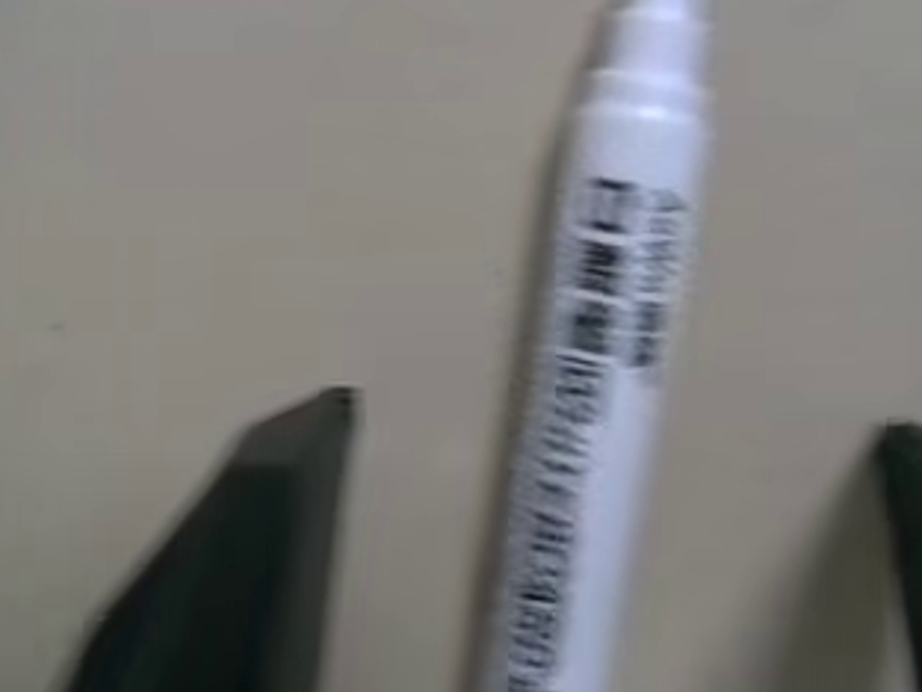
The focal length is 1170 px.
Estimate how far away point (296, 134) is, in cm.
13.6
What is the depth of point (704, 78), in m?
0.13
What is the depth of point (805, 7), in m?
0.13
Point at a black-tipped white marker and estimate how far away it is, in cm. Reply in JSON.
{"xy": [583, 471], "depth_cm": 13.7}
